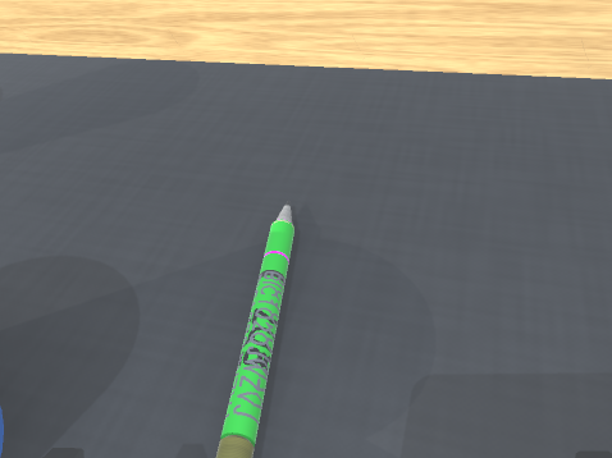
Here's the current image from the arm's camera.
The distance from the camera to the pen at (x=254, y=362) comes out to 136 millimeters.
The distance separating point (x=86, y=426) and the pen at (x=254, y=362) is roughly 46 millimeters.
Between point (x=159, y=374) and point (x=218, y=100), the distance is 164 millimeters.
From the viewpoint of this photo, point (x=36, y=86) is 300 millimeters away.
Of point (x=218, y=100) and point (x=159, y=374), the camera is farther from point (x=218, y=100).
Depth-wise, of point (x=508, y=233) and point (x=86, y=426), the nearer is point (x=86, y=426).
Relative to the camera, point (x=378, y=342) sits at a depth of 150 millimeters.
